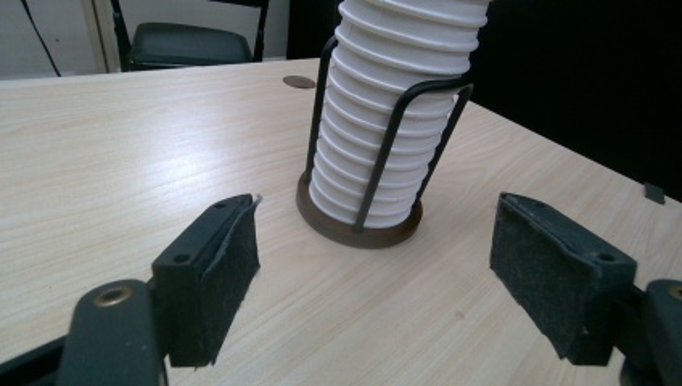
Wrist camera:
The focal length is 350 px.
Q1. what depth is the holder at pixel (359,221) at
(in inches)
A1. About 9.8 in.

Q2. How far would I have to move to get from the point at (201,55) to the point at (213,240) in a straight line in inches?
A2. About 49.4 in.

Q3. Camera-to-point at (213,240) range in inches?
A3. About 2.9 in.

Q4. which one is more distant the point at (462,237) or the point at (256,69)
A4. The point at (256,69).

